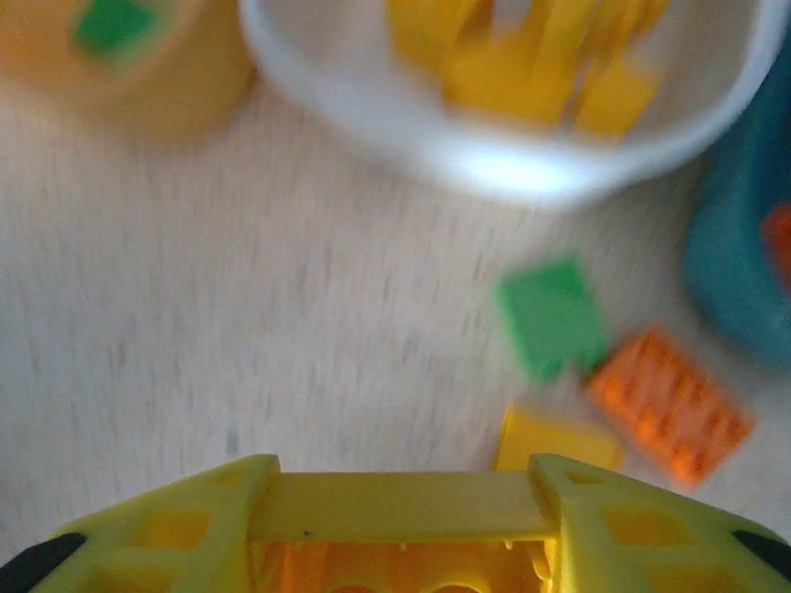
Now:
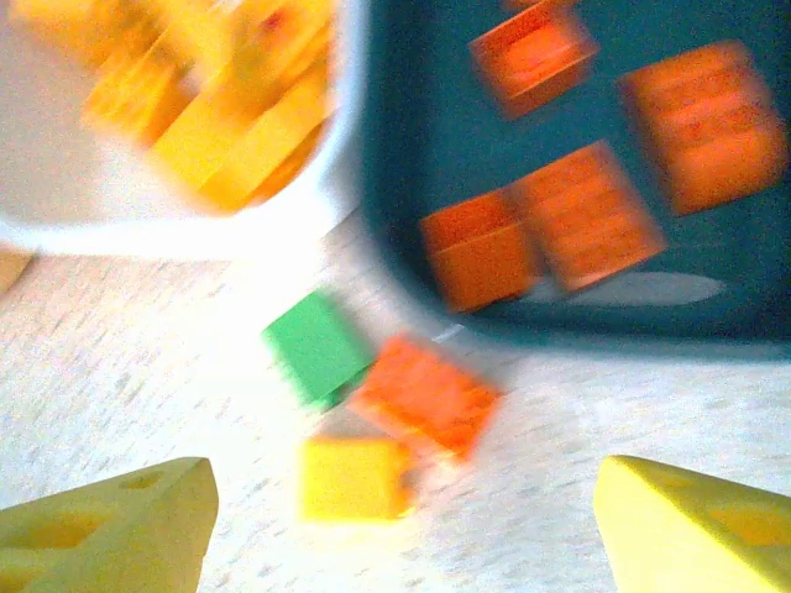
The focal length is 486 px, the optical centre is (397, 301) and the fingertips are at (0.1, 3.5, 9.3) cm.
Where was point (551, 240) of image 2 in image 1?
out of view
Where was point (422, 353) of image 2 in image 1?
[674, 357]
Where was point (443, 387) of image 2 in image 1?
[691, 402]
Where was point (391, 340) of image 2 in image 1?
[638, 331]
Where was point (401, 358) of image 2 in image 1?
[651, 356]
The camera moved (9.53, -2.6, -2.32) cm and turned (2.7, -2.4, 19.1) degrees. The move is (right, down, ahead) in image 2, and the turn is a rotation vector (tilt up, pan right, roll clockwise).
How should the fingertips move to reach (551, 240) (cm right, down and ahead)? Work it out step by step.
Same point in image 1: out of view, so can't triangulate
Estimated depth ≈ 17.9 cm
Right of the camera = (x − centre x) × depth ÷ focal length = (551 − 397) × 17.9 ÷ 486 = 5.7 cm
Down from the camera = (y − centre y) × depth ÷ focal length = (240 − 301) × 17.9 ÷ 486 = -2.2 cm
From the fingertips = (right, down, depth) − fingertips = (5.7, -2.2, 17.9) − (0.1, 3.5, 9.3) = (5.6, -5.7, 8.6) cm
Would closing now pinch that exact spot? no
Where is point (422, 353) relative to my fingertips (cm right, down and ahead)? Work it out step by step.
Same point in image 1: (674, 357)
Lens distortion: small
Without the rotation = (674, 357) rotated by (-2.7, 2.4, -19.1) degrees = (709, 282)
Shift in x = 709 − 422 = 287 px
Pixels from centre = 709 − 397 = 312 px
Depth = (focal length × move right − pixels from centre × move ahead) ÷ shift = (486 × 9.53 − 312 × (-2.32)) ÷ 287 = (4631.58 − (-723.84)) ÷ 287 = 5355.42 ÷ 287 = 18.7 cm
Right of the camera = (x − centre x) × depth ÷ focal length = (422 − 397) × 18.7 ÷ 486 = 1.0 cm
Down from the camera = (y − centre y) × depth ÷ focal length = (353 − 301) × 18.7 ÷ 486 = 2.0 cm
From the fingertips = (right, down, depth) − fingertips = (1.0, 2.0, 18.7) − (0.1, 3.5, 9.3) = (0.9, -1.5, 9.4) cm
Would closing now pinch that exact spot? no
